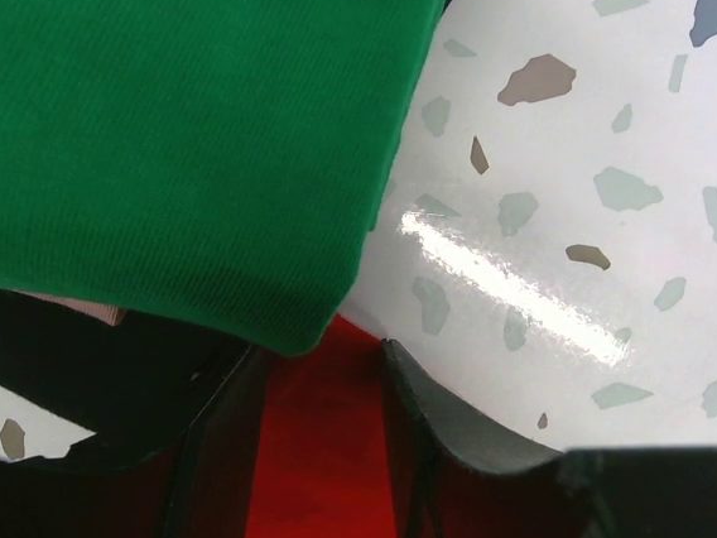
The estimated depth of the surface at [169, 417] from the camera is 0.09 meters.
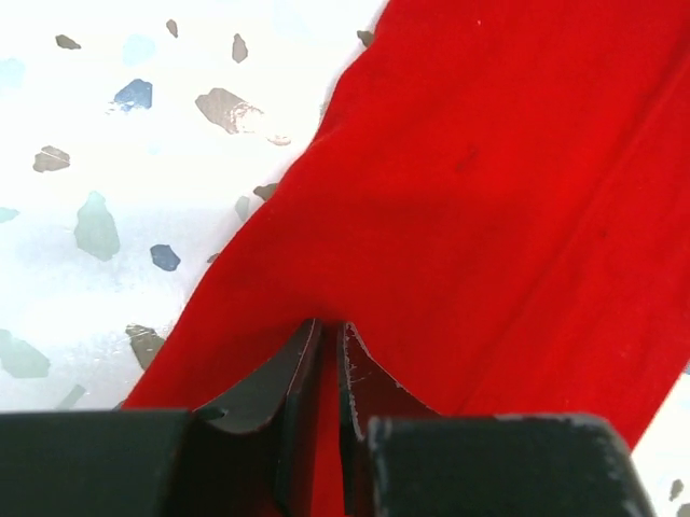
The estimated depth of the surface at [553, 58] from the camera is 0.15 meters.
